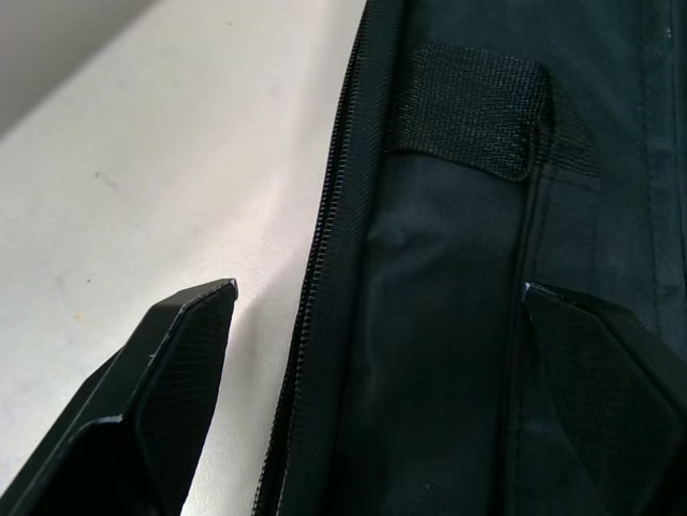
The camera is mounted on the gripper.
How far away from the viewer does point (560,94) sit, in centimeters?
about 12.0 centimeters
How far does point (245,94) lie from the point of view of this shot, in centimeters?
about 13.2 centimeters
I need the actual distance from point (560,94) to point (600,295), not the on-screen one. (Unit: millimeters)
about 58 millimeters
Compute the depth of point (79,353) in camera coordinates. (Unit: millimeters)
about 111 millimeters
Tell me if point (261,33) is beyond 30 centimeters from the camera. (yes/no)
no
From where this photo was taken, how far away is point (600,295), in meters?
about 0.105 meters
